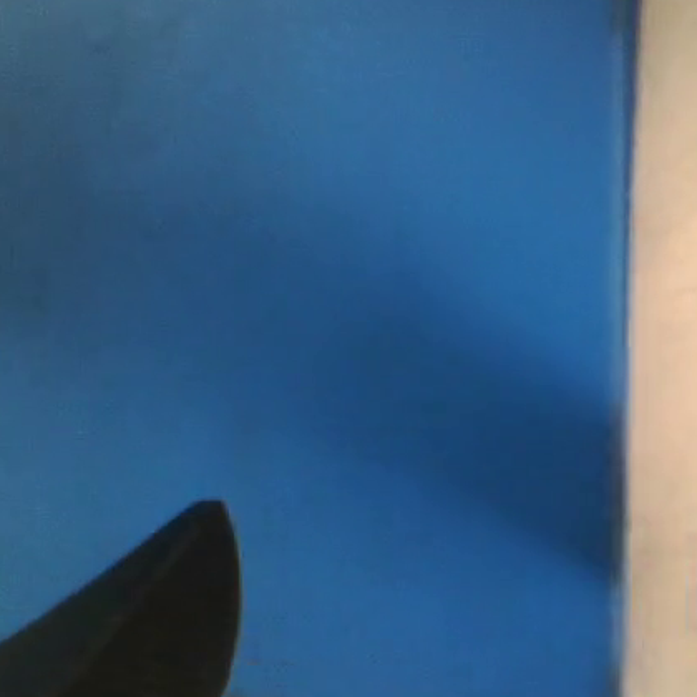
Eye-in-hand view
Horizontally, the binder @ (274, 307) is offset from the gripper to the left.
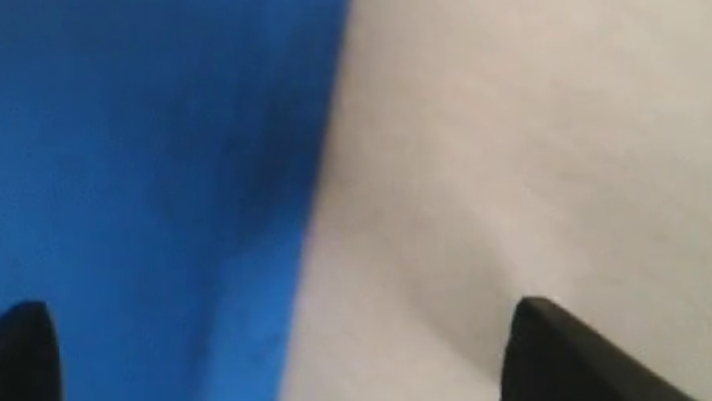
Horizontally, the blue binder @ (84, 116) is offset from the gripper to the left.
